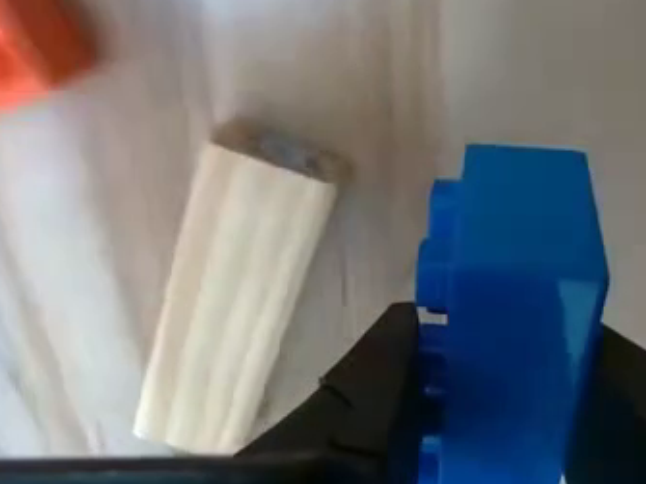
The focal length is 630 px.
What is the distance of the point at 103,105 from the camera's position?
136 mm

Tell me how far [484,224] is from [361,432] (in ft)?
0.104

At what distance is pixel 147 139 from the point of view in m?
0.139

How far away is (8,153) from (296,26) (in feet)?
0.223

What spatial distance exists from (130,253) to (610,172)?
112 millimetres

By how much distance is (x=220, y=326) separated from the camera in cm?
14.5

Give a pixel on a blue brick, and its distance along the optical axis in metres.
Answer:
[519, 328], 0.075 metres

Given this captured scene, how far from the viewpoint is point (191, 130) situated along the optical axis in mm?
137

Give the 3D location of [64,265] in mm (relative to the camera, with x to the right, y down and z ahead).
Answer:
(-59, 5, 157)

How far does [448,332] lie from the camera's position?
79 millimetres

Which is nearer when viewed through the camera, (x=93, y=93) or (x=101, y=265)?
(x=93, y=93)

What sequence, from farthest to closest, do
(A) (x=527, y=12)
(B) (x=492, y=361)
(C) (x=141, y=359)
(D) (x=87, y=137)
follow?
(C) (x=141, y=359) → (D) (x=87, y=137) → (A) (x=527, y=12) → (B) (x=492, y=361)

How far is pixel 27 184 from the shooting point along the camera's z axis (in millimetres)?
147

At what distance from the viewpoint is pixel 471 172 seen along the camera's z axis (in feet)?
0.295

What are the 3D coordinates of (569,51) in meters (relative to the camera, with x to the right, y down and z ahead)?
(0.050, -0.039, 0.120)

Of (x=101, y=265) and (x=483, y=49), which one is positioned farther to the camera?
(x=101, y=265)

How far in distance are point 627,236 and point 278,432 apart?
0.354ft

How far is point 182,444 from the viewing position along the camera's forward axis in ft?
0.526
